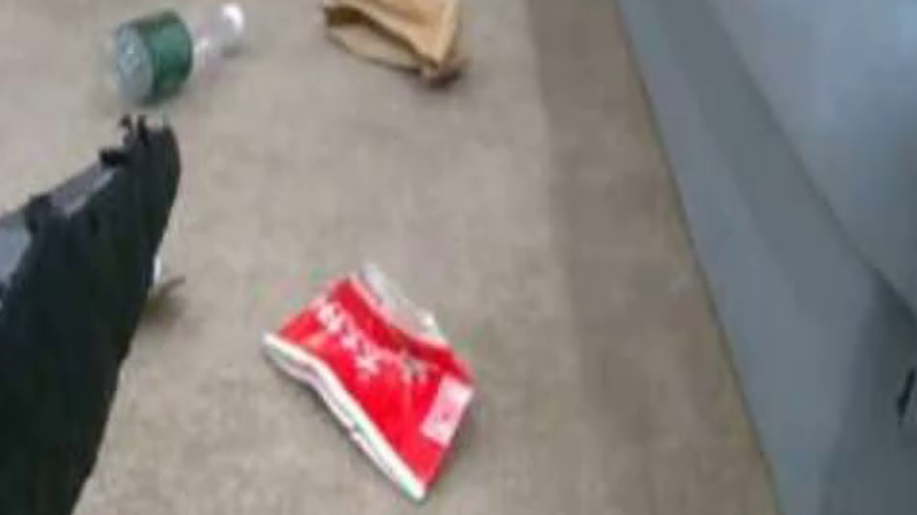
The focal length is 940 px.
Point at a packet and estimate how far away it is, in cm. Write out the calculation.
Position in the image: (374, 378)
Edges: (313, 299), (455, 445)
Apparent size = sqrt((455 - 313)^2 + (445 - 299)^2) = 204 px
Real size: about 15.4 cm
Depth = focal length * real size / apparent size = 940 * 15.4 / 204 = 71.0 cm
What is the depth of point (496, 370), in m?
0.73
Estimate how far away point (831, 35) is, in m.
0.52
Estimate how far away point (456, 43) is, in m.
1.05
